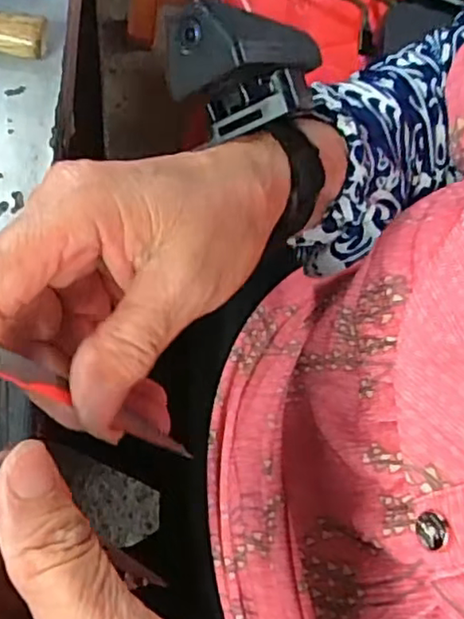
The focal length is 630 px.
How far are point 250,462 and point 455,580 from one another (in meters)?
0.132

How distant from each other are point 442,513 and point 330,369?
9.8 cm

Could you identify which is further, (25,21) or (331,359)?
(25,21)

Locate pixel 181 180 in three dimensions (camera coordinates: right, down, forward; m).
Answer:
(-0.016, -0.040, 0.199)

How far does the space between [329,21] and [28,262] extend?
20.16 inches

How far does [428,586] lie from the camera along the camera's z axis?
0.218m

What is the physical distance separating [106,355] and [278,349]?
20.3 centimetres

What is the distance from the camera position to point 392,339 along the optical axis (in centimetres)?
25.6

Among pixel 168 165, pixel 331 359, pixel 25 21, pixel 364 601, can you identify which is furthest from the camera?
pixel 25 21

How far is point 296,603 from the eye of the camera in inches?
11.24

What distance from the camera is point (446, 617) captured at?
213 mm

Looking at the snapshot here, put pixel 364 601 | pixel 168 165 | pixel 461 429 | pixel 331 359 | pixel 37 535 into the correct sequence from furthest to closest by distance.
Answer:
pixel 331 359 > pixel 364 601 > pixel 461 429 > pixel 168 165 > pixel 37 535

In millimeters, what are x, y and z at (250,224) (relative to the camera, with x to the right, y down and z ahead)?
(5, -28, 213)

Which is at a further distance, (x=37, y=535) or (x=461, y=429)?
(x=461, y=429)

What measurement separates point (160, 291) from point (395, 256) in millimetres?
131

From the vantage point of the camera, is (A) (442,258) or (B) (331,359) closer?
(A) (442,258)

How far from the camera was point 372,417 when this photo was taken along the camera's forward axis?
0.258m

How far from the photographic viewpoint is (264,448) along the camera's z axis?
324 mm

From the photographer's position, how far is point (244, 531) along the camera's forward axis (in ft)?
1.045

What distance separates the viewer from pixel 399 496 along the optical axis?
0.773ft

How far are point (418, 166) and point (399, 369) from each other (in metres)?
0.129

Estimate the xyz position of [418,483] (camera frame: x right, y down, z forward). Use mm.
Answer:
(64, 61, 229)

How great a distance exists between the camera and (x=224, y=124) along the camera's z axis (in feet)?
0.804
